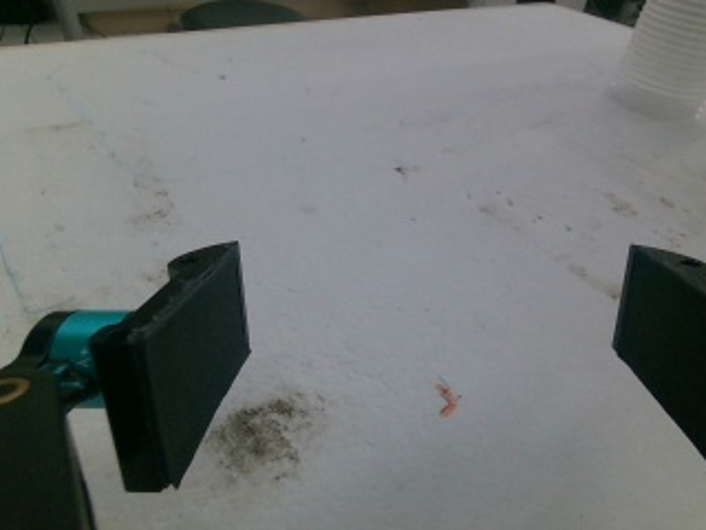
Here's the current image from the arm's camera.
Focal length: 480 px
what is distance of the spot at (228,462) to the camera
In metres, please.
approximately 0.125 metres
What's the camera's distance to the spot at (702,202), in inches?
approximately 9.9 inches
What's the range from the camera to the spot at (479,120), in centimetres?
approximately 31.1 centimetres
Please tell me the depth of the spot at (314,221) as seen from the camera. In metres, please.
approximately 0.209 metres
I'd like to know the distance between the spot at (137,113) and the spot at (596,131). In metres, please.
approximately 0.290 metres
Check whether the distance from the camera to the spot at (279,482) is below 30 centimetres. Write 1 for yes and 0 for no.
1
